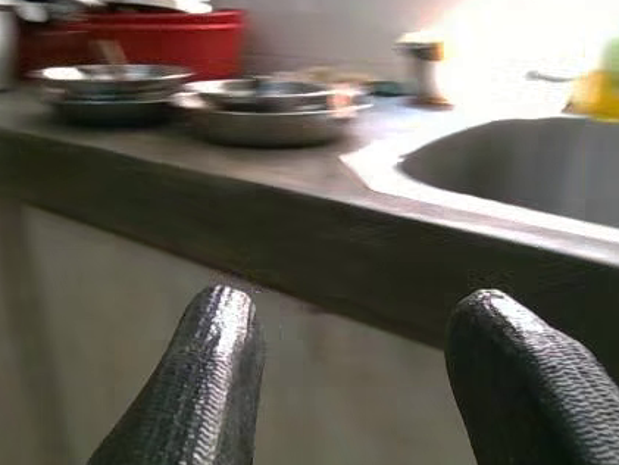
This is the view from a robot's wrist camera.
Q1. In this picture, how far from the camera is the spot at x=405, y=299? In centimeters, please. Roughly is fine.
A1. 38

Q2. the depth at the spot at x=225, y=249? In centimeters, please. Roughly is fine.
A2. 47

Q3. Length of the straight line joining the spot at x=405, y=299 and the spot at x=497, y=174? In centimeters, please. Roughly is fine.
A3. 40

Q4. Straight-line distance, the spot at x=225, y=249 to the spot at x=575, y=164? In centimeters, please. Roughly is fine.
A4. 50

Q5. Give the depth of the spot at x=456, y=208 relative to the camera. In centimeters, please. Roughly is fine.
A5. 38

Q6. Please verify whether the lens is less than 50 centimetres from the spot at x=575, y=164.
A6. no

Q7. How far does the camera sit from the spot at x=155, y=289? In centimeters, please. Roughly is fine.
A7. 57

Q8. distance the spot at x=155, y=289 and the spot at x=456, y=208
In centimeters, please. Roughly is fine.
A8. 32

